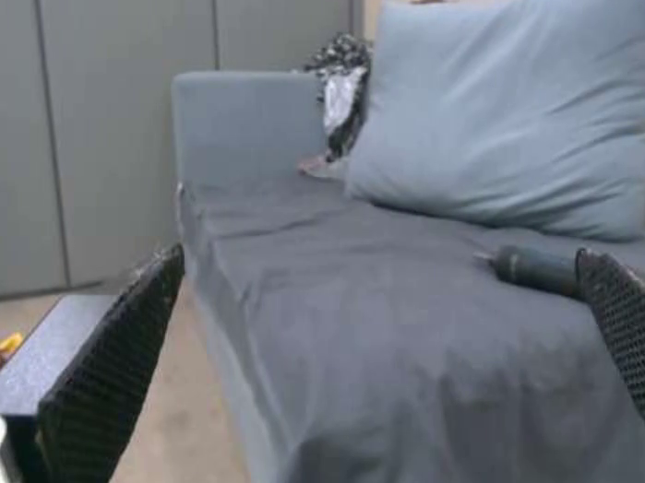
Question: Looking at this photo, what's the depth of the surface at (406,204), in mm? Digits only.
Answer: 992

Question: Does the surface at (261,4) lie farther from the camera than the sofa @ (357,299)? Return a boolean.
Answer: True

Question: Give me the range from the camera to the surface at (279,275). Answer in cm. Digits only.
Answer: 58.9

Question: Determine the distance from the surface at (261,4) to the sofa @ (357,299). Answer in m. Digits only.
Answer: 1.434

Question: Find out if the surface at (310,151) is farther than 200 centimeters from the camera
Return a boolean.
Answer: False

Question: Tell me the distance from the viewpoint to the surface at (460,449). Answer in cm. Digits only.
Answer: 42.1

